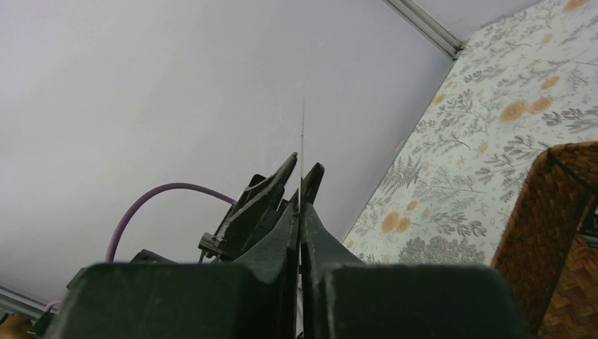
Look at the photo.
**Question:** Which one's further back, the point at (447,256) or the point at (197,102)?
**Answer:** point at (197,102)

